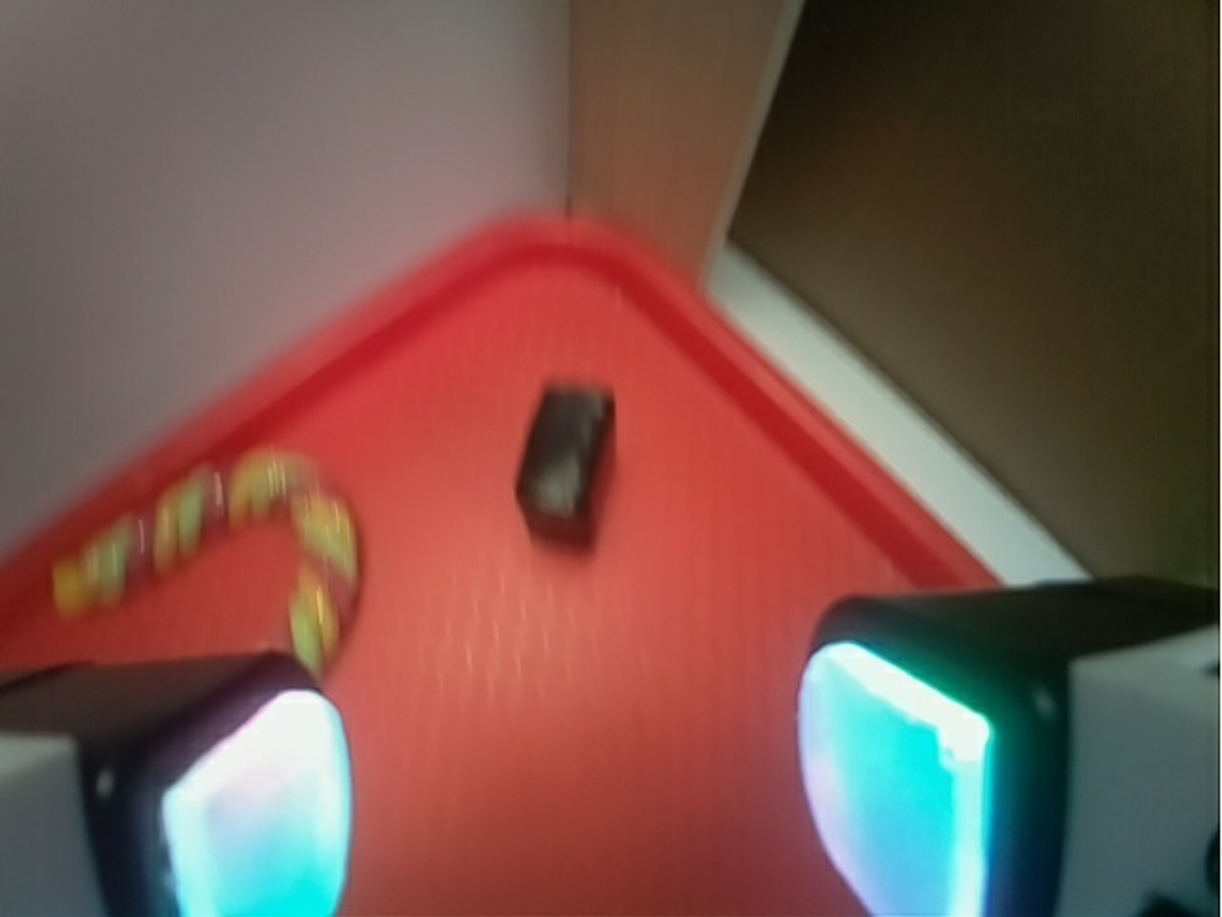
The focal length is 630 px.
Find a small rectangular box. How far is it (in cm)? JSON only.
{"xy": [569, 444], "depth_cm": 19.1}
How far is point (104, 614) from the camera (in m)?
0.214
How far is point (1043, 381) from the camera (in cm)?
20.4
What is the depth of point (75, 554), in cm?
21.4
